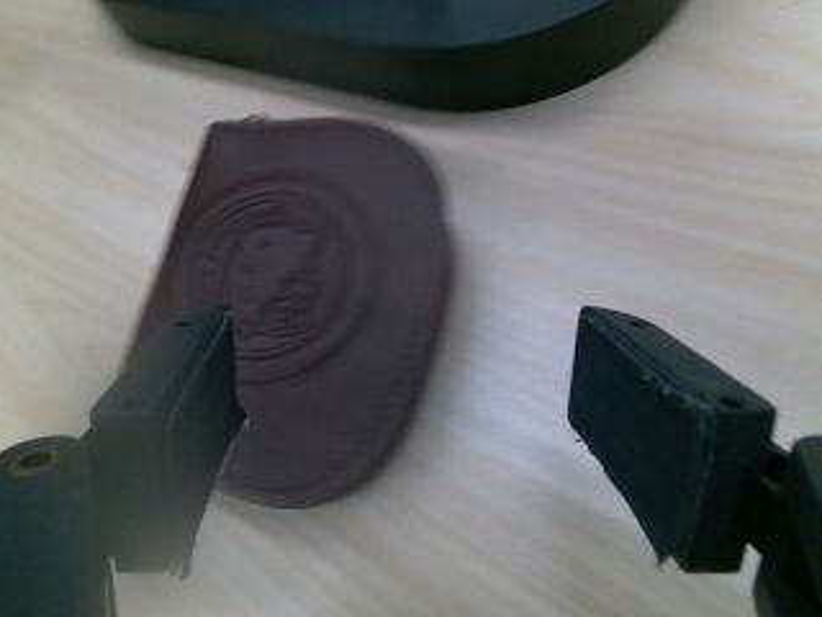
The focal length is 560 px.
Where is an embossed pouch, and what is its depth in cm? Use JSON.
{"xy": [309, 245], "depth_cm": 15.3}
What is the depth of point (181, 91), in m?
0.251
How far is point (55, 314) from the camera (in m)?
0.217
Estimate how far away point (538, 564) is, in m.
0.136
